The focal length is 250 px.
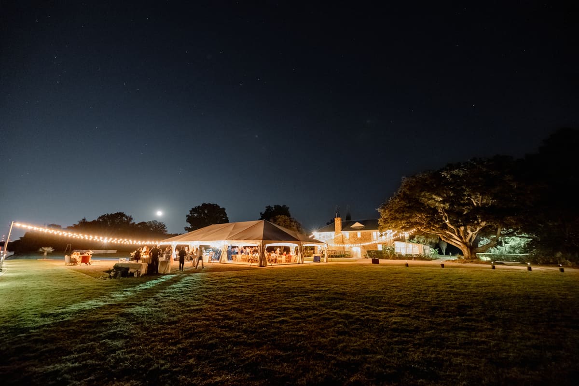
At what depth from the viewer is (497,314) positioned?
194 inches

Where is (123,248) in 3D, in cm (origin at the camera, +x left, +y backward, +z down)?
(2839, -4222, 955)

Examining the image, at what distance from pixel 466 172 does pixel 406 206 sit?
5.33 metres

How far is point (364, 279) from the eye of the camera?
389 inches

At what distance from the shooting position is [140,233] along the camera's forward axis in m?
51.9

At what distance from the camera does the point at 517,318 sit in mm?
4715

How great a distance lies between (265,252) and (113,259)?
62.5 ft

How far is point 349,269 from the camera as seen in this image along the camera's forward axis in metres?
14.2

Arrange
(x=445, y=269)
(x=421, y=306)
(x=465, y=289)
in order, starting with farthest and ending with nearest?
1. (x=445, y=269)
2. (x=465, y=289)
3. (x=421, y=306)

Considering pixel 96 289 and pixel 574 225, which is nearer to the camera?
pixel 96 289

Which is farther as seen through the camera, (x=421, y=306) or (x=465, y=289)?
(x=465, y=289)

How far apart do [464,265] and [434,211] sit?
5.54 metres

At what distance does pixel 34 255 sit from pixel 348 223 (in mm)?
41751

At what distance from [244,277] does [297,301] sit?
4.77m

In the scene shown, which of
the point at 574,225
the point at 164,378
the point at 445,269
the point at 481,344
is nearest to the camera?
the point at 164,378

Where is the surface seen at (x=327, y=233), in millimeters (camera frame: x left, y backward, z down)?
(-5874, -38219, 6323)

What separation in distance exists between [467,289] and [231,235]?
1420 cm

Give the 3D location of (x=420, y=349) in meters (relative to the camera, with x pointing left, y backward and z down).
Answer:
(-1.79, -3.39, 2.15)

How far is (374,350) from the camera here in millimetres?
3379

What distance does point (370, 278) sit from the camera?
1016 cm

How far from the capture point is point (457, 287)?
796 cm

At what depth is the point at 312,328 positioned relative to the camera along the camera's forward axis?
13.8 ft

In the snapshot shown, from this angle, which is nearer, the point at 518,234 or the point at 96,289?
the point at 96,289
